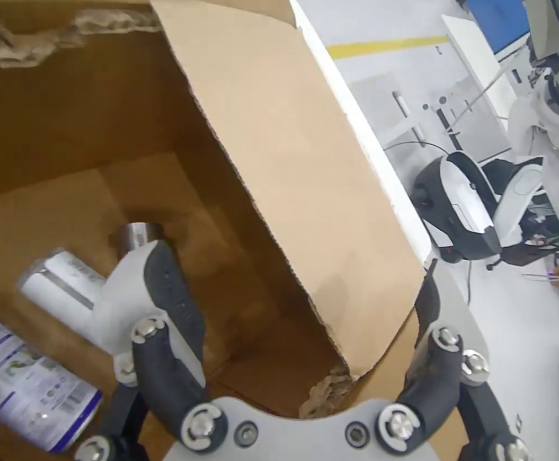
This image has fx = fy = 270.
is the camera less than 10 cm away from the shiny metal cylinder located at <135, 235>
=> no
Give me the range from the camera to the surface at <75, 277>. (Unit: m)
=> Depth: 0.187 m.
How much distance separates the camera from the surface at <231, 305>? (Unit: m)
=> 0.271 m, roughly.
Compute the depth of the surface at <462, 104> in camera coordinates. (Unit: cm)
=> The depth is 241.9 cm.
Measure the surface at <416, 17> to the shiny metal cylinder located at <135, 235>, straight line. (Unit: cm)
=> Straight line: 425.4 cm.
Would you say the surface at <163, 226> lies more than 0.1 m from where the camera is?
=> yes
